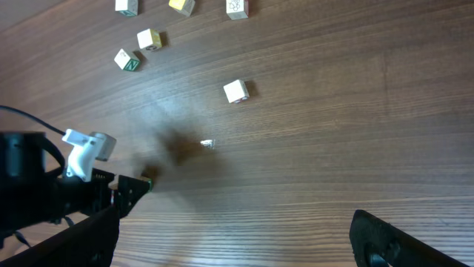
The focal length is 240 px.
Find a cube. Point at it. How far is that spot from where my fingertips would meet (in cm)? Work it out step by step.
Where the fingertips would meet: at (234, 221), depth ≈ 9.5 cm
Cube: at (235, 89), depth ≈ 40.4 cm
Forward = object depth − fingertip depth = 40.4 − 9.5 = 30.9 cm
Right of the fingertips ≈ 0.2 cm
Down from the fingertips ≈ -10.8 cm
Total distance = √(forward² + right² + down²) = √(30.9² + 0.2² + (-10.8)²) = 32.7 cm
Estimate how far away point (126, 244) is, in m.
0.54
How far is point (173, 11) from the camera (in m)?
0.46
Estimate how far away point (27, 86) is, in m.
0.61
